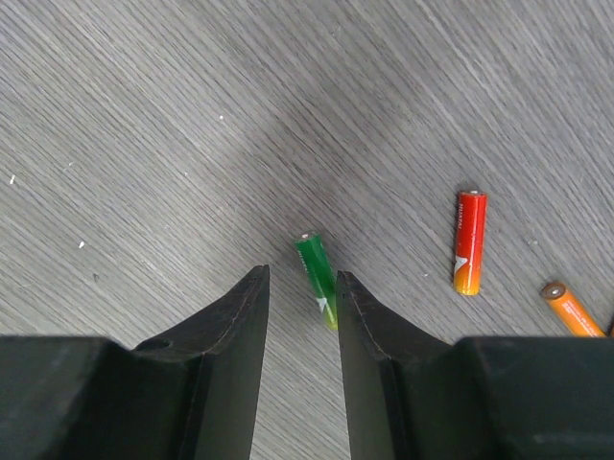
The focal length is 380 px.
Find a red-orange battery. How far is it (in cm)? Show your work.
Location: (472, 201)
Edge pixels: (466, 294), (473, 191)
Size in pixels = √((473 - 466)² + (294 - 191)²) = 103 px
Physical size ≈ 4.3 cm
Distance = focal length · physical size / size in pixels = 380 · 4.3 / 103 = 15.9 cm
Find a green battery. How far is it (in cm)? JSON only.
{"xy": [310, 248], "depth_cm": 15.0}
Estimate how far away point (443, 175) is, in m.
0.151
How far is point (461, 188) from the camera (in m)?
0.153
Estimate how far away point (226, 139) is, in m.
0.143
